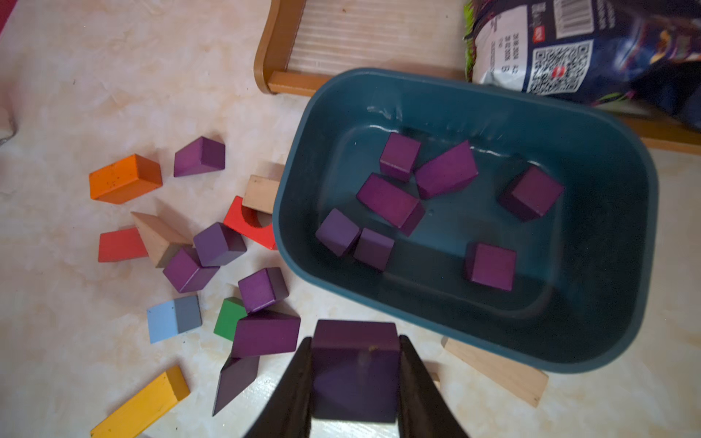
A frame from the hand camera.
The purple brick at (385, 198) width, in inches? ~1.1 in.
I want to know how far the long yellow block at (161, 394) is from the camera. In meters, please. ~0.228 m.
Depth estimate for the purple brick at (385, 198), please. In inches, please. ~8.9 in.
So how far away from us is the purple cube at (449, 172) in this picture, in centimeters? ~21.0 cm.
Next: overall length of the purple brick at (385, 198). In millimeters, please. ~61 mm.
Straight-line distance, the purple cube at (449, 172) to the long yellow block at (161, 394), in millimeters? ~322 mm.
